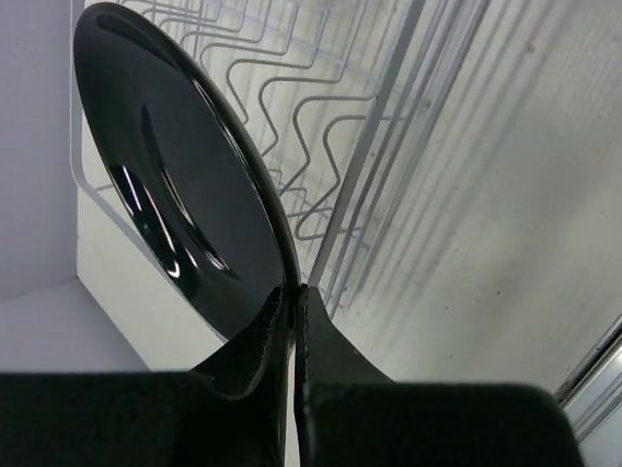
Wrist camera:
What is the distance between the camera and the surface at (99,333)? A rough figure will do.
approximately 75 centimeters
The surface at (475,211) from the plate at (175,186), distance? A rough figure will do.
approximately 19 centimeters
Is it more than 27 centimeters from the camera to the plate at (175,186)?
nope
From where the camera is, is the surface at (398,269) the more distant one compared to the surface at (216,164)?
yep
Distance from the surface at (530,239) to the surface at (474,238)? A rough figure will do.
approximately 4 centimeters
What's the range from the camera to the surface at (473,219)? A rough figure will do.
approximately 28 centimeters
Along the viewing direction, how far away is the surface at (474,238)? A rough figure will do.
approximately 28 centimeters
